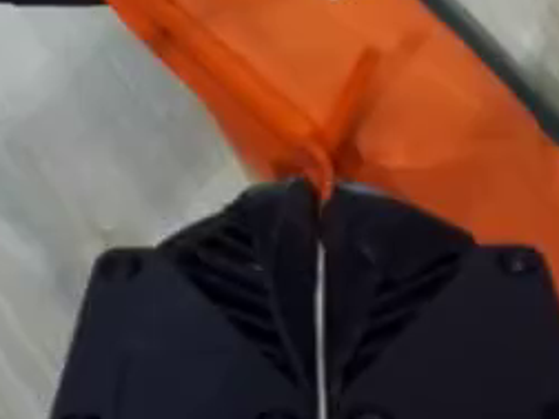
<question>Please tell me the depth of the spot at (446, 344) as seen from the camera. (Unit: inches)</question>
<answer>Approximately 5.7 in.</answer>
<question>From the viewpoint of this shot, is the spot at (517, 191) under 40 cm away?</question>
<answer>Yep.</answer>
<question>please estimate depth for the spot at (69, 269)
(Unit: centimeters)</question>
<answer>Approximately 37.4 cm.</answer>
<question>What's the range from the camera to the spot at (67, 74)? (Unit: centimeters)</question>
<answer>Approximately 34.1 cm.</answer>
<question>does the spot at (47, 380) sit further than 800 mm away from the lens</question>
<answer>Nope.</answer>
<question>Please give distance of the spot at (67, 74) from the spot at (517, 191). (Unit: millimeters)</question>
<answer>Approximately 204 mm.</answer>
